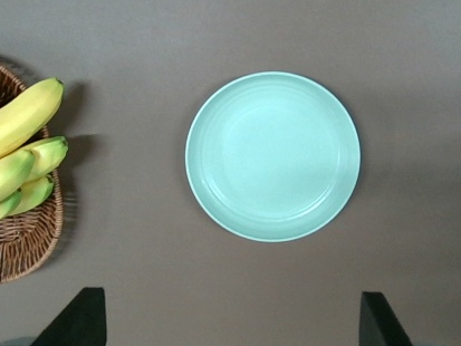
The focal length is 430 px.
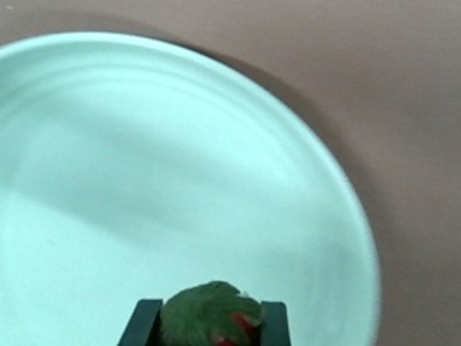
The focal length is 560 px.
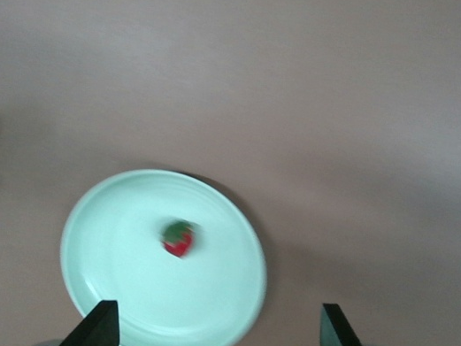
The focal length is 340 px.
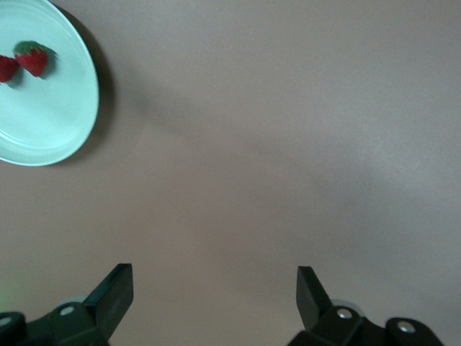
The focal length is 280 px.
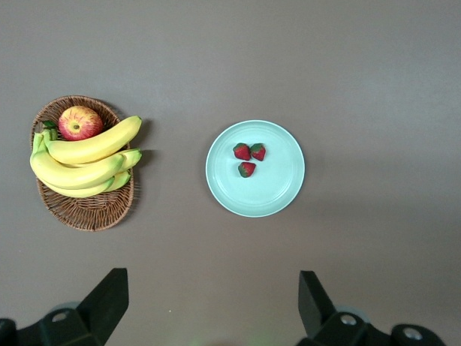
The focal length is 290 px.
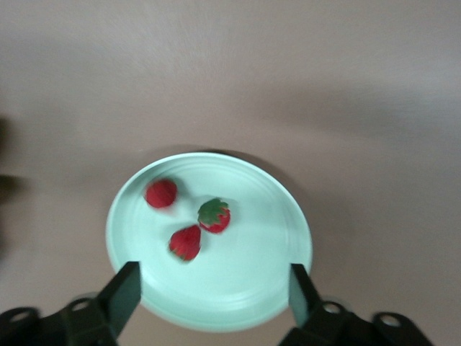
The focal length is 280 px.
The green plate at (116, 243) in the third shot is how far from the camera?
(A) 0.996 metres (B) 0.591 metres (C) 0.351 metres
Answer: (C)
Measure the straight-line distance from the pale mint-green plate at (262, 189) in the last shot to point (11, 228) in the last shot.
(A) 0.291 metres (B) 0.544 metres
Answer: (A)
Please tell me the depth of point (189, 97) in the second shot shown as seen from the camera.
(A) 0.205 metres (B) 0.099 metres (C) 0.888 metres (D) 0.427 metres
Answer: (A)
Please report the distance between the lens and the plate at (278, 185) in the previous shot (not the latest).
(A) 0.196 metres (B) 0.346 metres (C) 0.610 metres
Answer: (C)
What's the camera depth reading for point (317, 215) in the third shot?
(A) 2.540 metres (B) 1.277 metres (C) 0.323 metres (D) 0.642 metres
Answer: (C)
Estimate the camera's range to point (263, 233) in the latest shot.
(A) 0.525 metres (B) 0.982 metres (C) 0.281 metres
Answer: (C)
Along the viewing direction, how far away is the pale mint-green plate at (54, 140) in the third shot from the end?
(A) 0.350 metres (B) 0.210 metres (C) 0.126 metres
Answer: (A)
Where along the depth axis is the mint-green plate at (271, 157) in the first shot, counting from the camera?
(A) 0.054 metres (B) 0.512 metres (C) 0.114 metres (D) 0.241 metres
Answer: (B)
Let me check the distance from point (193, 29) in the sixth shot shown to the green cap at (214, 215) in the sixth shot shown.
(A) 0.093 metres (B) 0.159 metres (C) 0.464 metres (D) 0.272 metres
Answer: (B)
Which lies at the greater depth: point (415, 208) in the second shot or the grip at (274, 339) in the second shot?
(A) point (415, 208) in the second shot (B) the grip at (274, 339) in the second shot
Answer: (A)
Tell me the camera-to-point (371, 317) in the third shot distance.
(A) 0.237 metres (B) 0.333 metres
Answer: (B)
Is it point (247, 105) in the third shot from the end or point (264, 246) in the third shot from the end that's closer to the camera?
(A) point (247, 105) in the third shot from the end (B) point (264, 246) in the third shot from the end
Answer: (A)
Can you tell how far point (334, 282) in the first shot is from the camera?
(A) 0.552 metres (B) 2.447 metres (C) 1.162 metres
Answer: (A)
